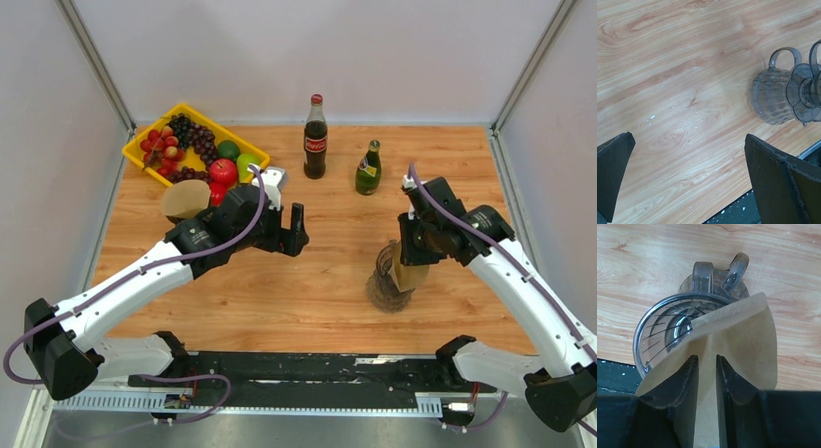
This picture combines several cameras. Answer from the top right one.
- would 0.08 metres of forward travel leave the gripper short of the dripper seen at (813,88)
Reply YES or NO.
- YES
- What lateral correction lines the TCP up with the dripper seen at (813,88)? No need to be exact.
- Roughly 17 centimetres to the right for the dripper seen at (813,88).
